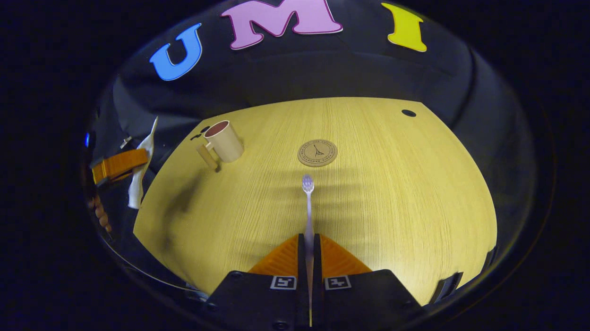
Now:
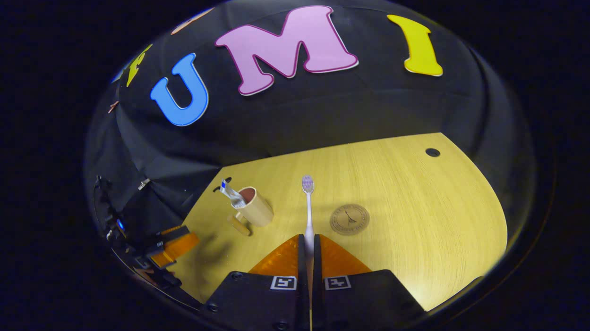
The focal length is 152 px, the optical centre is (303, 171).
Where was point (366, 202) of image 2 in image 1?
[336, 139]
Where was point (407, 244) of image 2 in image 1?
[377, 179]
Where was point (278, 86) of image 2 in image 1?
[266, 42]
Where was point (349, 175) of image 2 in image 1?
[321, 119]
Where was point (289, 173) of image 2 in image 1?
[264, 119]
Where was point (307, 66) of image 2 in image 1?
[295, 28]
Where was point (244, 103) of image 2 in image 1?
[233, 55]
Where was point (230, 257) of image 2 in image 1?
[195, 198]
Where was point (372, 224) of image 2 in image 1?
[340, 158]
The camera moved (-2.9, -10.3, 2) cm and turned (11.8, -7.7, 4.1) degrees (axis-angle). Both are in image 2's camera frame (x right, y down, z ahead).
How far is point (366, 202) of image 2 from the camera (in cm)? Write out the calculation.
In image 1: (336, 139)
Lens distortion: too large to triangulate
Estimated depth ≈ 33.2 cm
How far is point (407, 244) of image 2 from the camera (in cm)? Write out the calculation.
In image 1: (377, 179)
Lens distortion: too large to triangulate
Estimated depth ≈ 21.0 cm
